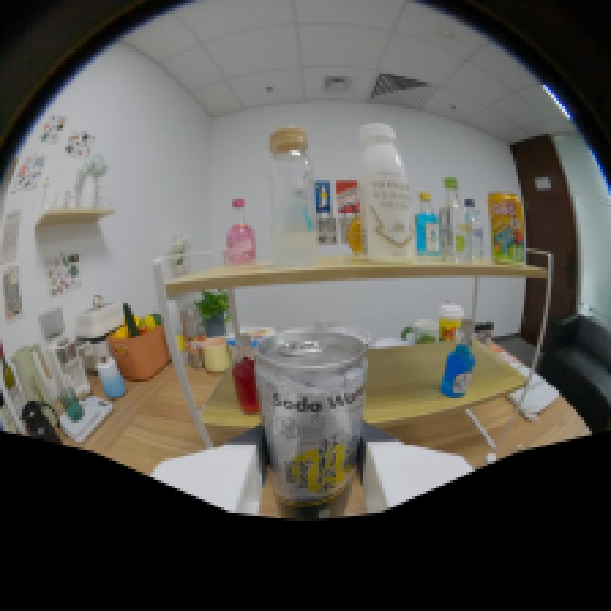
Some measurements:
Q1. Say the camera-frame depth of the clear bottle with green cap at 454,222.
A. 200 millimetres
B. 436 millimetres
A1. A.

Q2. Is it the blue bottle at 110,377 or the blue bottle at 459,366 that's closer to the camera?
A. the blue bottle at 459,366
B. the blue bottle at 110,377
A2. A.

